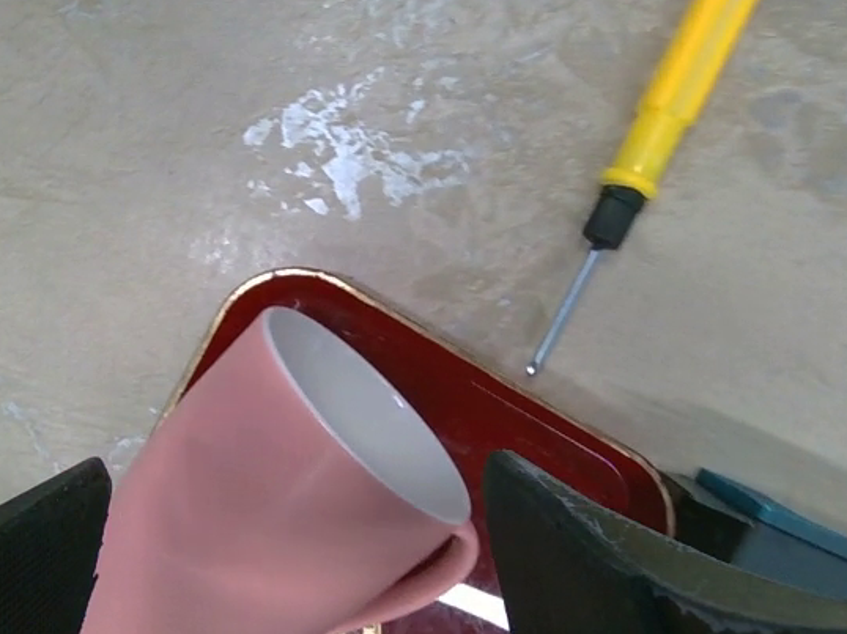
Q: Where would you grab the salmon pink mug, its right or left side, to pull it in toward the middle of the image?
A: right
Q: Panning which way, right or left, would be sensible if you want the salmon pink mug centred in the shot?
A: left
